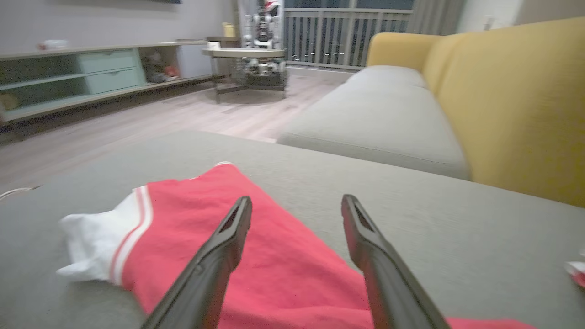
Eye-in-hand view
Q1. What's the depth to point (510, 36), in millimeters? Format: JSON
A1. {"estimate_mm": 602}

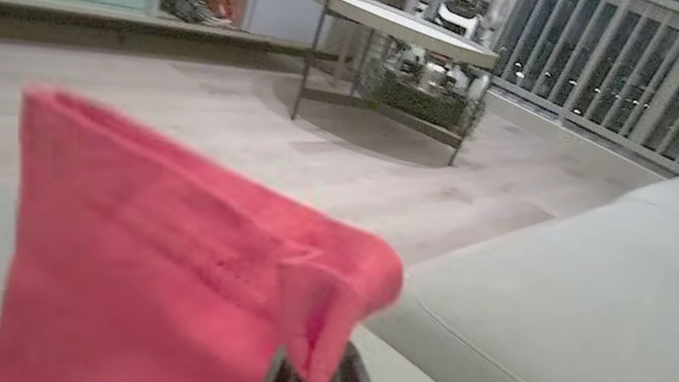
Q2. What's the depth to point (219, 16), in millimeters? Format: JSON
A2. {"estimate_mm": 2434}

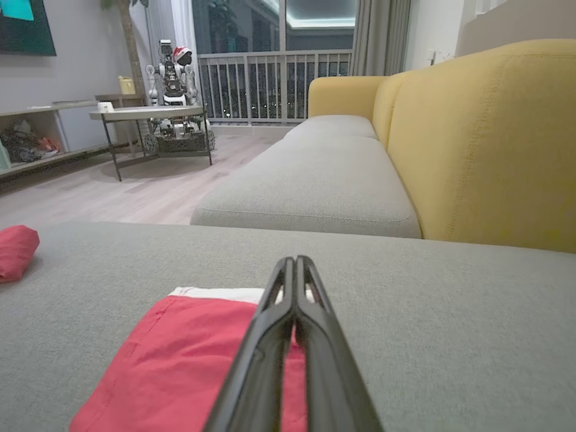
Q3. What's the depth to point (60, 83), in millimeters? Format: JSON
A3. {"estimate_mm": 2354}

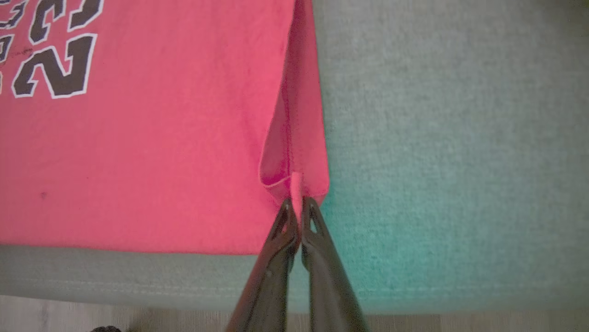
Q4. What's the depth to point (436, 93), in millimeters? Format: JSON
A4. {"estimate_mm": 106}

